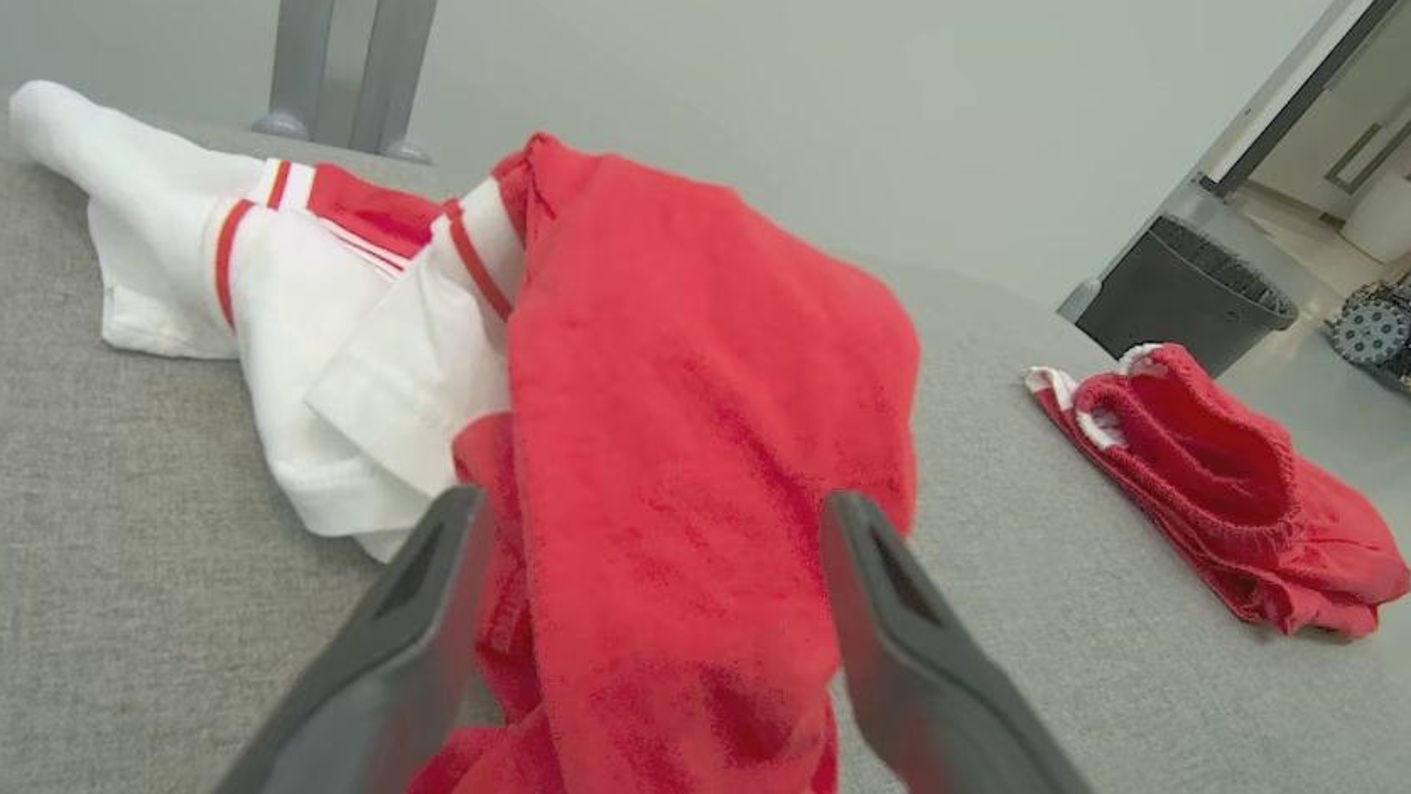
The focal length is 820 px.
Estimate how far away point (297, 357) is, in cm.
17.9
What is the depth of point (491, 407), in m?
0.173
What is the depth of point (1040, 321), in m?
0.541
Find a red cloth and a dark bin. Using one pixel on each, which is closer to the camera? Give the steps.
Red cloth: pixel (1278, 534), depth ≈ 32.3 cm
Dark bin: pixel (1189, 298), depth ≈ 112.2 cm
Compare the depths: 32.3 < 112.2
Closer: red cloth
